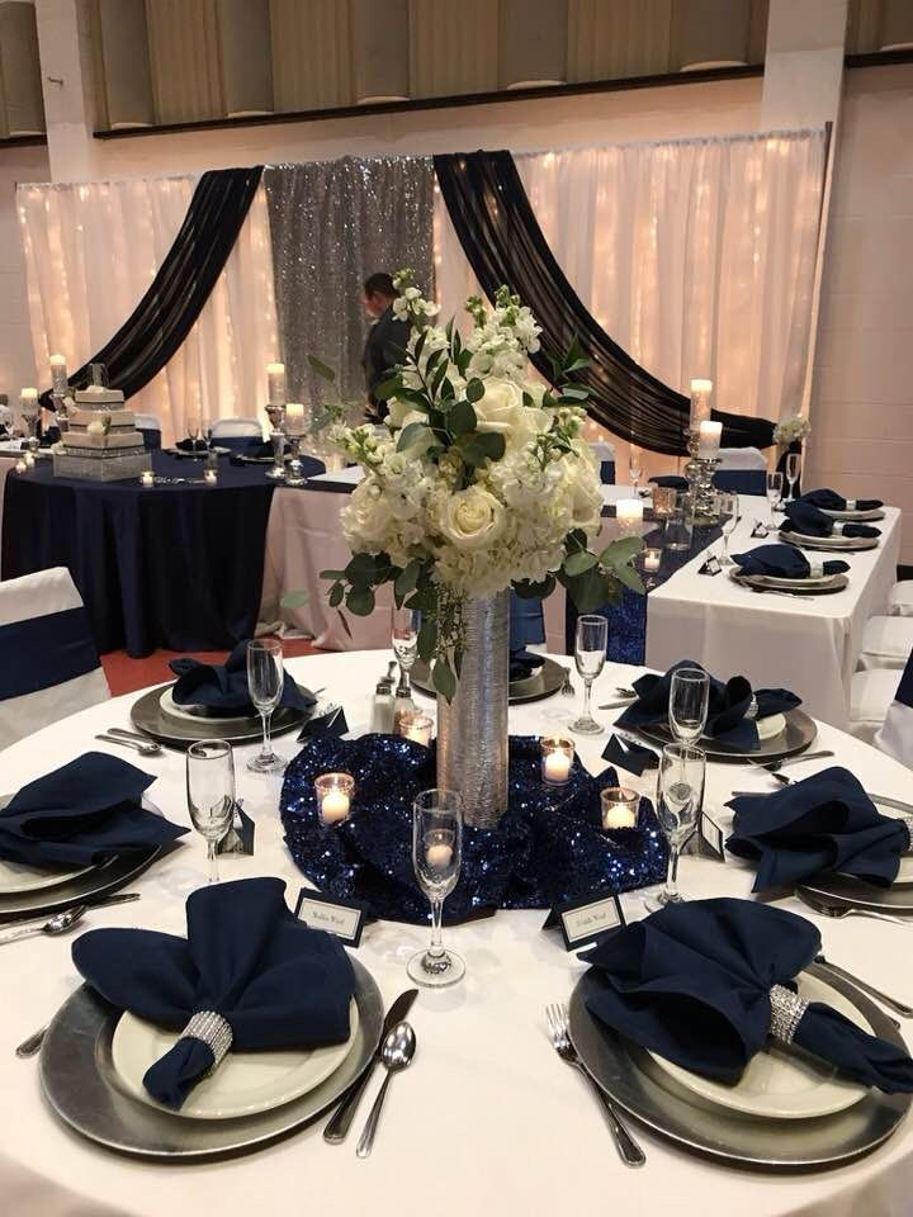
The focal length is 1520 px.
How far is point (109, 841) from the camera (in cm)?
191.8
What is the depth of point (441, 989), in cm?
169.8
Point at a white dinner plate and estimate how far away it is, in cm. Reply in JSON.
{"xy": [231, 1075], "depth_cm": 152.4}
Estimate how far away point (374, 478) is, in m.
1.825
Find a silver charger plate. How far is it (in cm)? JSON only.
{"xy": [160, 1130], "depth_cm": 146.7}
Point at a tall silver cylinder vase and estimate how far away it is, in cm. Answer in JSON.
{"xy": [478, 715], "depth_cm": 197.4}
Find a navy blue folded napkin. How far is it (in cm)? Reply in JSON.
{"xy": [225, 978], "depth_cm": 159.0}
